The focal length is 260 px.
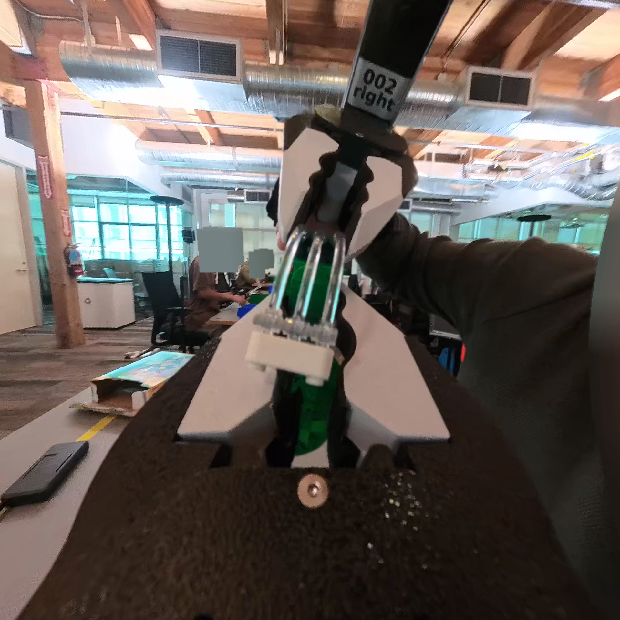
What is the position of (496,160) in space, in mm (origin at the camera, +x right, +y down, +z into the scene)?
(3402, -2736, 4746)

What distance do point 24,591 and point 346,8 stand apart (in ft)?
12.585

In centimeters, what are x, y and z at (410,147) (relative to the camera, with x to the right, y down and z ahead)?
(186.6, -302.5, 484.0)

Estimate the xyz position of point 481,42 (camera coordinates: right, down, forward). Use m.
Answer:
(1.811, -2.831, 2.750)

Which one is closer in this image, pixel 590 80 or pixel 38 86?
pixel 38 86

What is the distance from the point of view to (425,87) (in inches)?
96.41

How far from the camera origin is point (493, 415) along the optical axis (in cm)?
28.0

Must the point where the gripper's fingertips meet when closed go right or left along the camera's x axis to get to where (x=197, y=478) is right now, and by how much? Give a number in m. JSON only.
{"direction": "left", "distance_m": 0.022}

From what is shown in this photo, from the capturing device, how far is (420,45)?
15.9 cm

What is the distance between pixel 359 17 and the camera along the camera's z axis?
247.3 centimetres

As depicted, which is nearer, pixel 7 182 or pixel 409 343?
pixel 409 343

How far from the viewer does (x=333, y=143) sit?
16.6 centimetres

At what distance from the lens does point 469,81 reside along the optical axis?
2.352 m

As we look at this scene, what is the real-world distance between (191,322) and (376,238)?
2212 mm

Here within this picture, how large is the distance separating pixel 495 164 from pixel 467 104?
10.605 feet

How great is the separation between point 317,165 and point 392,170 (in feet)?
0.184

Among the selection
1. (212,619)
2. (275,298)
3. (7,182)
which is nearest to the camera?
(212,619)

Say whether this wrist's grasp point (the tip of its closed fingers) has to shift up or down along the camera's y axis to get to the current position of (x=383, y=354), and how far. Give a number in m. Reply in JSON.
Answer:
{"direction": "down", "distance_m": 0.030}

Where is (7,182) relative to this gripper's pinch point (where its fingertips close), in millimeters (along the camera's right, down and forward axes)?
(-4274, -1781, 3524)

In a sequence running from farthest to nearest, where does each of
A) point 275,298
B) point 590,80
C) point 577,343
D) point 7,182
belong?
point 7,182
point 590,80
point 577,343
point 275,298

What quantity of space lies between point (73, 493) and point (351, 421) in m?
0.607

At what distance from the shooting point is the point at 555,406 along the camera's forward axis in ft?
0.770

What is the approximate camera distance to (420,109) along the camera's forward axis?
8.385 ft

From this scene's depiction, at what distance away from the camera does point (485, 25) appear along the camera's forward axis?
8.408 ft

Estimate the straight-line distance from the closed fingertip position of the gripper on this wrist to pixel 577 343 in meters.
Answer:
0.265

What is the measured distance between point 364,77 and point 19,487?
0.712 m

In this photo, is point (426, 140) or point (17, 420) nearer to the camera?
point (17, 420)
